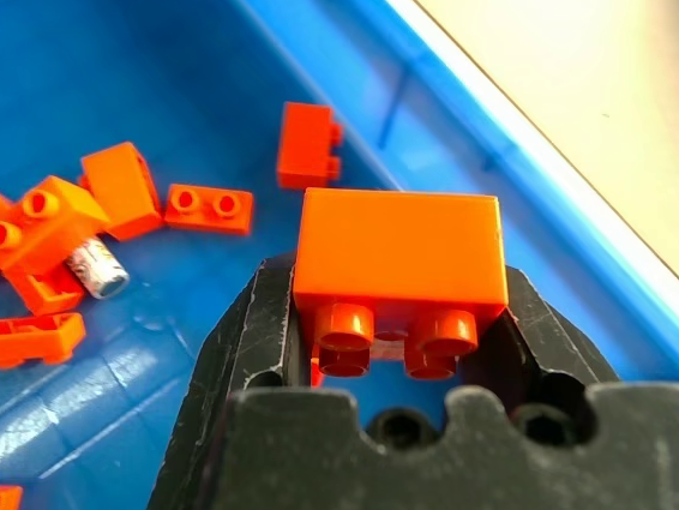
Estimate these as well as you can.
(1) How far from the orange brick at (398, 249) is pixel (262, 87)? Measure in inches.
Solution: about 6 in
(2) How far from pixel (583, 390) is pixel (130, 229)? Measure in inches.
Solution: about 6 in
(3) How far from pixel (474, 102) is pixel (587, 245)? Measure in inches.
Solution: about 2 in
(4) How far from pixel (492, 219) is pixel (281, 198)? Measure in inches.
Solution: about 5 in
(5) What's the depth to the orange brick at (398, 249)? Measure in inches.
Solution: about 3 in
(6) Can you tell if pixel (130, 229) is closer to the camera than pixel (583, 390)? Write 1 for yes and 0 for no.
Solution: 0
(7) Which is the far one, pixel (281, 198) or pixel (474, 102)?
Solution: pixel (281, 198)
